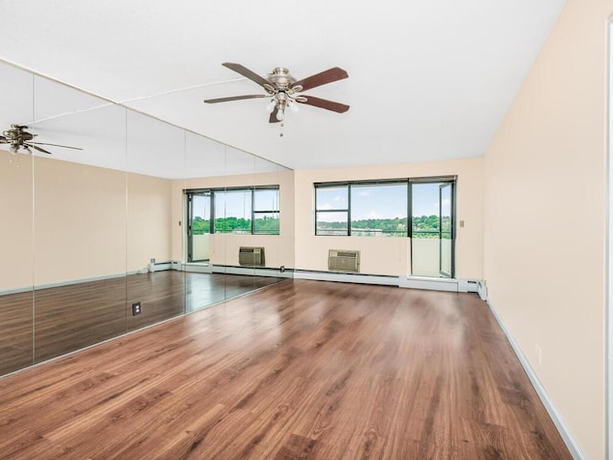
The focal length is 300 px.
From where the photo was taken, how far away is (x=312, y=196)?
7324mm

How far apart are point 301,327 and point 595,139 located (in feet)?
10.8

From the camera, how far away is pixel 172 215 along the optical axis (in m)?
4.14

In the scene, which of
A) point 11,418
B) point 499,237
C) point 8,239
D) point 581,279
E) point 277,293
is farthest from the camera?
point 277,293

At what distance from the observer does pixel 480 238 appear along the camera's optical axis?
19.2 feet

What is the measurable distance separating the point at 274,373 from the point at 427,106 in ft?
10.8

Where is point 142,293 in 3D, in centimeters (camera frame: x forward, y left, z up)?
(370, 205, -79)

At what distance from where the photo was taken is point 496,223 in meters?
4.27

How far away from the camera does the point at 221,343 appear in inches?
129

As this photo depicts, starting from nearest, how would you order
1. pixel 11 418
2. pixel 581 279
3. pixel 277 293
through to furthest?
pixel 581 279 < pixel 11 418 < pixel 277 293

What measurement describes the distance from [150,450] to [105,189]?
270cm

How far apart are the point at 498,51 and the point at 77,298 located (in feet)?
14.7

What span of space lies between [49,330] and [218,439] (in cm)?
218

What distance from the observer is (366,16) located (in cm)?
196

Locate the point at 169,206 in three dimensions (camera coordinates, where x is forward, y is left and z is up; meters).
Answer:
(4.08, 1.89, 0.33)

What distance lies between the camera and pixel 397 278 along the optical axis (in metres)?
6.48

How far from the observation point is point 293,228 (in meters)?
7.28

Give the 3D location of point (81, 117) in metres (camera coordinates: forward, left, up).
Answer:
(3.13, 2.38, 1.19)

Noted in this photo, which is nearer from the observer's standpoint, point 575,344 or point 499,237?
point 575,344

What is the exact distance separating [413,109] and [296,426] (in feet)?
11.2

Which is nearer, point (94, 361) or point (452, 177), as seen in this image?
point (94, 361)

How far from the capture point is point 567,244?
183 centimetres

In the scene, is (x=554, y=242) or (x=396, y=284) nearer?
(x=554, y=242)
